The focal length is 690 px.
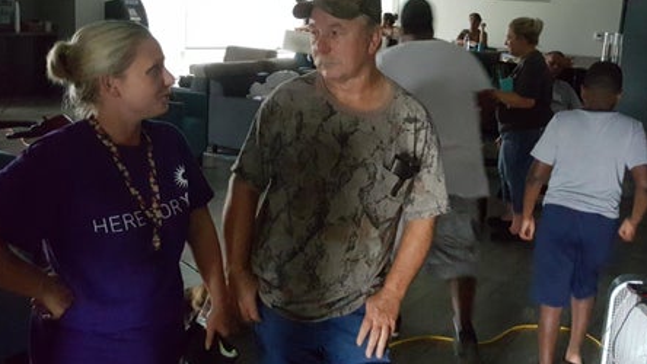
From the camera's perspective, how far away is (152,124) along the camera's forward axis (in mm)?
1742

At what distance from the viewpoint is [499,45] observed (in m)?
15.4

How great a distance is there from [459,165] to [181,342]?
157 cm

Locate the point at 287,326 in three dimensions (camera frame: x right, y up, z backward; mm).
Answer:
(-84, -352, -1729)

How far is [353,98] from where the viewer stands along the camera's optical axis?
1.64m

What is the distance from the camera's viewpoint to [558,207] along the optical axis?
270 centimetres

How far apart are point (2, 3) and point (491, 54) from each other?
666 cm

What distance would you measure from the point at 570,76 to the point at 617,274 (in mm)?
5140

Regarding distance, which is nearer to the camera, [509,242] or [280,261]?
[280,261]

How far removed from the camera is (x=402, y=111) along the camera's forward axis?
167 centimetres

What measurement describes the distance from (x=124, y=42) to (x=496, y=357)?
2298mm

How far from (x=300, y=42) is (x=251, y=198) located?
381 inches

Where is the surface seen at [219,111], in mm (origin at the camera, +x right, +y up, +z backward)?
(-968, 669, -6646)

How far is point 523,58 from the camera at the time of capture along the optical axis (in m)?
4.21

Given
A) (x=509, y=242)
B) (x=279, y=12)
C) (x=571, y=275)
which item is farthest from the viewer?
(x=279, y=12)

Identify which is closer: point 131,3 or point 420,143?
point 420,143

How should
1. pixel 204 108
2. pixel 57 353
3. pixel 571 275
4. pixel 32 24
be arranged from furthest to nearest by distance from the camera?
pixel 32 24 → pixel 204 108 → pixel 571 275 → pixel 57 353

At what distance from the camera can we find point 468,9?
15.8 m

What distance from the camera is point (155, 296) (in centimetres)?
164

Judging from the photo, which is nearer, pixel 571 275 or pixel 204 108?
pixel 571 275

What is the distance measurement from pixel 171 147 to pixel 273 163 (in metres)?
0.25

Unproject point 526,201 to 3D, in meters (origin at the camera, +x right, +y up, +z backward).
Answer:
(0.83, -0.08, -2.78)

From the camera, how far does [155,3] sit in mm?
11850
